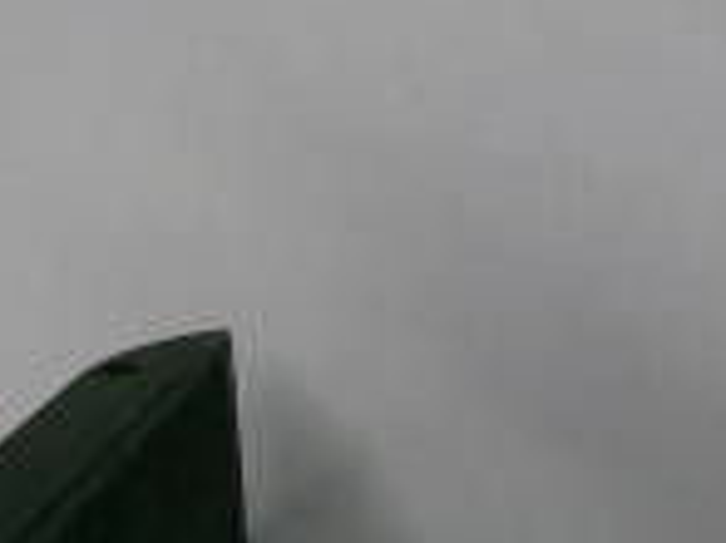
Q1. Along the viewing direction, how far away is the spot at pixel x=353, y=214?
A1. About 4.8 in

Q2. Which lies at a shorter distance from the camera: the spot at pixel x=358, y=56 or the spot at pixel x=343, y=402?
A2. The spot at pixel x=343, y=402

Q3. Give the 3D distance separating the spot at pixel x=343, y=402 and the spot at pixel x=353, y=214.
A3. About 0.9 in

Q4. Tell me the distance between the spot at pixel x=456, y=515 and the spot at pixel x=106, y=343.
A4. About 1.6 in

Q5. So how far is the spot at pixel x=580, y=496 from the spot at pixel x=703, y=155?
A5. About 1.7 in

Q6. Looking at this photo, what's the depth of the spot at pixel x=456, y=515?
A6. About 4.0 in

